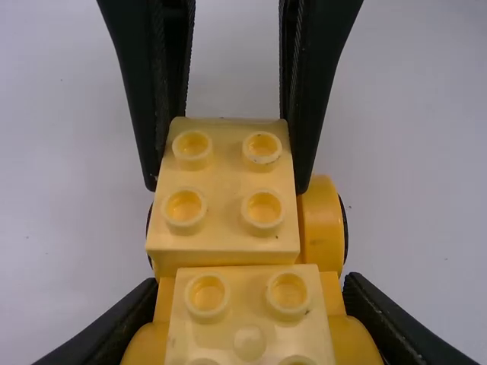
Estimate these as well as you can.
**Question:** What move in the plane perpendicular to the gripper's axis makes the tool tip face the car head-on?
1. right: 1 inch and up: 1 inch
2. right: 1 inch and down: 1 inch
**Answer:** 1

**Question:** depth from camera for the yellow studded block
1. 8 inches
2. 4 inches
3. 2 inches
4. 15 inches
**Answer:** 3

